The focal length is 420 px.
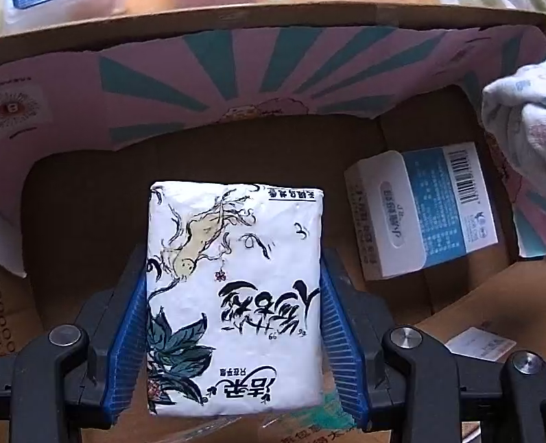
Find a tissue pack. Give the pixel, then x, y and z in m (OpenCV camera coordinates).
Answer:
(236, 297), at (-0.009, 0.019, 0.103)

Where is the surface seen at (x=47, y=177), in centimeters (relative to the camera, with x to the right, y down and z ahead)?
(-11.7, -2.0, 19.8)

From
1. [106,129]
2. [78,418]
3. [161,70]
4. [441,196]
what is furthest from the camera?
[441,196]

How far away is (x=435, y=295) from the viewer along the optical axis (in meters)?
0.247

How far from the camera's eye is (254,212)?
0.107m

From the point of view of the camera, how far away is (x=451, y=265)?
253 millimetres

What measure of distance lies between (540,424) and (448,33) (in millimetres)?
180

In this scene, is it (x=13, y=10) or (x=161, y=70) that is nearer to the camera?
(x=161, y=70)

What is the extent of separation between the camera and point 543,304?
0.657 ft

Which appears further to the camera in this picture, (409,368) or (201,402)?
(201,402)

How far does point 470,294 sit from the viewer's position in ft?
0.823

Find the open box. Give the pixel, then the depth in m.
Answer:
(236,23), 0.136 m

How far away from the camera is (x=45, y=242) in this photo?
192 mm

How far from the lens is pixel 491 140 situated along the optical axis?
0.900ft

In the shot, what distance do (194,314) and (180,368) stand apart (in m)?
0.015

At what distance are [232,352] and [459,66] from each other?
8.93 inches

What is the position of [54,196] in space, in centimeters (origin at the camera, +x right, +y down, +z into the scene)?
(-11.2, -1.0, 19.7)

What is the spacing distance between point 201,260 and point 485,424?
7.8cm

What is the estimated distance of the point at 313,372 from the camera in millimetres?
105
